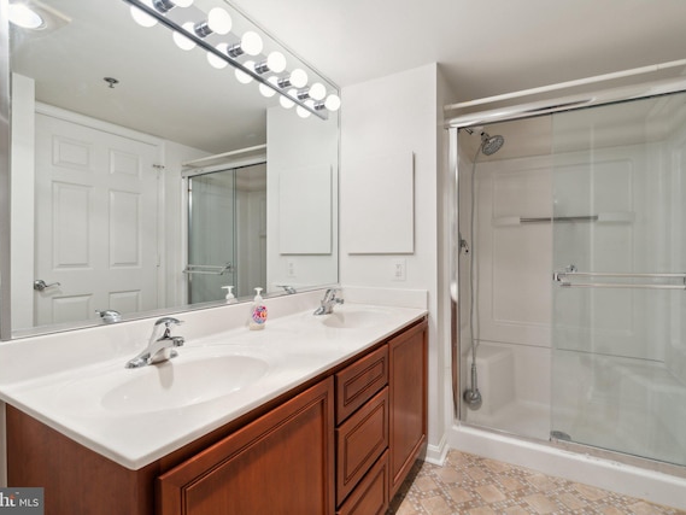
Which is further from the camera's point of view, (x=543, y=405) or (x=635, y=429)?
(x=543, y=405)

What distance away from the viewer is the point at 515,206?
8.38ft

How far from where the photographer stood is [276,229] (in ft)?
5.81

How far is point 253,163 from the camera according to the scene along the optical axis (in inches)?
62.2

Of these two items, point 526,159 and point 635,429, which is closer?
point 635,429

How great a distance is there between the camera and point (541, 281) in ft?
8.12

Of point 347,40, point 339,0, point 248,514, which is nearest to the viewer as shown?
point 248,514

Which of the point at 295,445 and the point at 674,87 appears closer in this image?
the point at 295,445

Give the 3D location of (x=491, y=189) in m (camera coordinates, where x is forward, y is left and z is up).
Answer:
(2.63, -1.18, 0.54)

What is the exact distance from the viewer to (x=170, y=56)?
4.19 feet

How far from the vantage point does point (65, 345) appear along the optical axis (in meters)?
0.89

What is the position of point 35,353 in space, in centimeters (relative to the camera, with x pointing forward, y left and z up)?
(85, 77, -24)

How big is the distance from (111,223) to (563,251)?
7.20ft

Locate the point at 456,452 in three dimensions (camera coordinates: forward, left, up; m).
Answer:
(1.93, -0.66, -1.13)

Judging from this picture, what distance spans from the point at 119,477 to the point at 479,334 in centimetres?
244

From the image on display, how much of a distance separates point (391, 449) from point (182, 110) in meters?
1.60

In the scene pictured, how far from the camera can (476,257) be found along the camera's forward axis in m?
2.59

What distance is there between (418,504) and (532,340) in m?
1.51

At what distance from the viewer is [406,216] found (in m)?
1.88

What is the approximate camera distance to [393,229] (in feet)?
6.30

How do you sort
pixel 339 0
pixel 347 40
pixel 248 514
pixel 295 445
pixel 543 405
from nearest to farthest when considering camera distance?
pixel 248 514
pixel 295 445
pixel 339 0
pixel 347 40
pixel 543 405

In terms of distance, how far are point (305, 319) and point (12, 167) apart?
1166 mm

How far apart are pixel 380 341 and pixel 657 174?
67.7 inches
